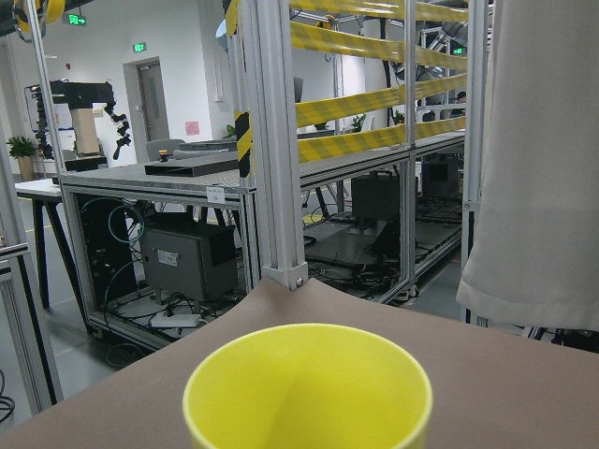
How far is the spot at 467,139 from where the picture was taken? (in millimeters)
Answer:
878 millimeters
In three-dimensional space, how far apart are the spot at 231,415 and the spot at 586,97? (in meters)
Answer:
0.858 meters
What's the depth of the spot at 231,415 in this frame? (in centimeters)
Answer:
15.6 centimeters
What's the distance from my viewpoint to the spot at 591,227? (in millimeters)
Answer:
790 millimeters
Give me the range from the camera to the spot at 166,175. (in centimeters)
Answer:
165.9 centimeters
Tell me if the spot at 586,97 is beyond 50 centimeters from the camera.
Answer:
Yes
